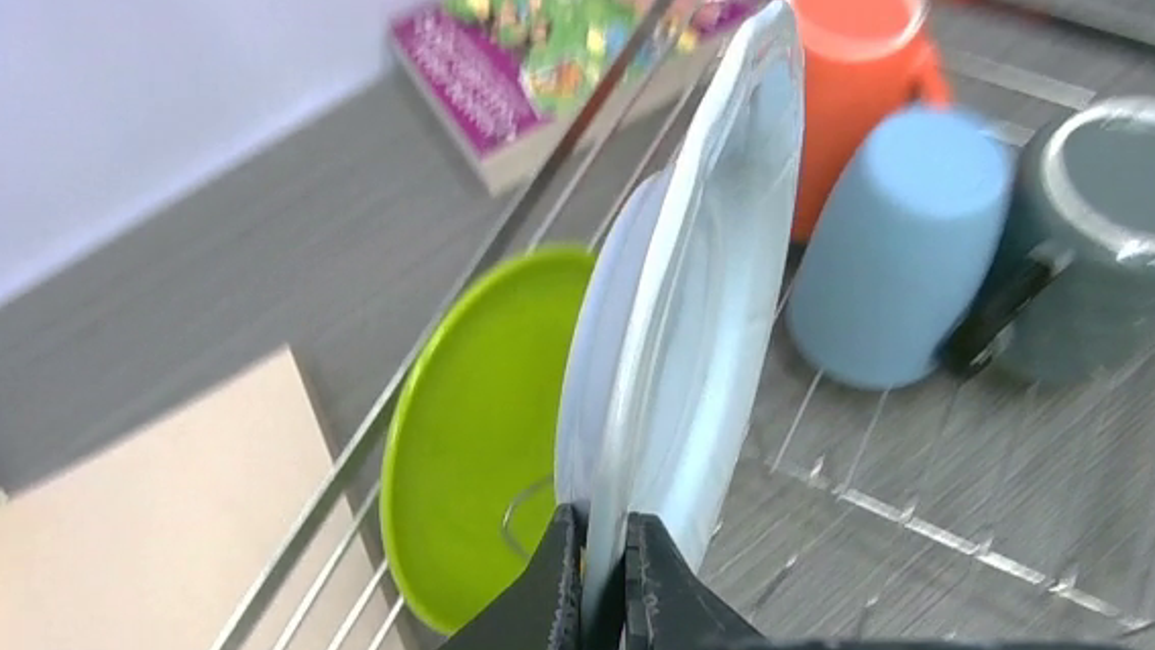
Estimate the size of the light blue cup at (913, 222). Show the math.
Real span ≈ 12.1 cm
Edge pixels: (835, 379), (968, 113)
Span in the image = √((968 − 835)² + (379 − 113)²) = 297 px
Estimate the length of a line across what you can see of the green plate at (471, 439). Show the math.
Real span ≈ 12.7 cm
Edge pixels: (444, 633), (505, 261)
Span in the image = √((505 − 444)² + (633 − 261)²) = 377 px
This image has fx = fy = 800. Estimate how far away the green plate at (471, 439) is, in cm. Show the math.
Depth = focal length × real span / span in the image = 800 × 12.7 / 377 = 26.9 cm
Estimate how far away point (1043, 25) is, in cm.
34.1
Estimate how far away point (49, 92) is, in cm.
39.8
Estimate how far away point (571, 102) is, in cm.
44.3
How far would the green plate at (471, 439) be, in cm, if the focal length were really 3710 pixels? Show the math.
Depth = focal length × real span / span in the image = 3710 × 12.7 / 377 = 125.0 cm
